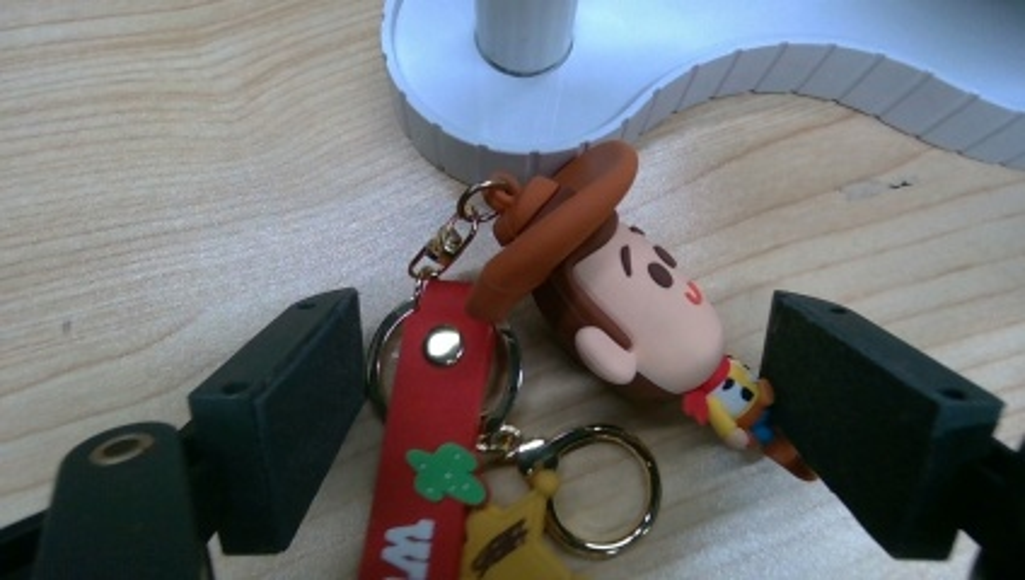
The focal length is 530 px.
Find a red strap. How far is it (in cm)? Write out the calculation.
Position in the image: (417, 525)
Edge pixels: (388, 427), (474, 440)
Size in pixels = sqrt((474 - 388)^2 + (440 - 427)^2) = 87 px
Actual size: about 1.4 cm
Depth = focal length * actual size / size in pixels = 530 * 1.4 / 87 = 8.5 cm
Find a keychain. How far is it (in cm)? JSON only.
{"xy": [632, 315], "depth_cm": 8.2}
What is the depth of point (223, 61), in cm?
11.8
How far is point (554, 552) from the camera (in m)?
0.097
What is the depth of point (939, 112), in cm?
11.4
